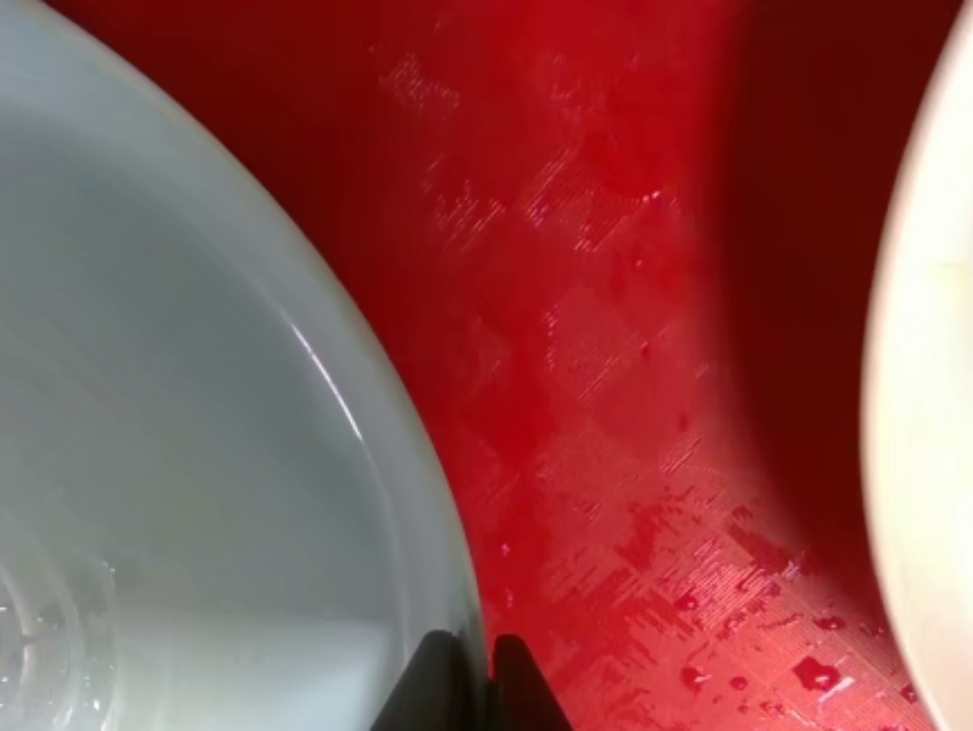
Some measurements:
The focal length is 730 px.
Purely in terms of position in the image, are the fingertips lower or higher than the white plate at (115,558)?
Lower.

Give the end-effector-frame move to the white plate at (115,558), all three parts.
Left 2.2 inches; up 0.1 inches; forward 0.8 inches.

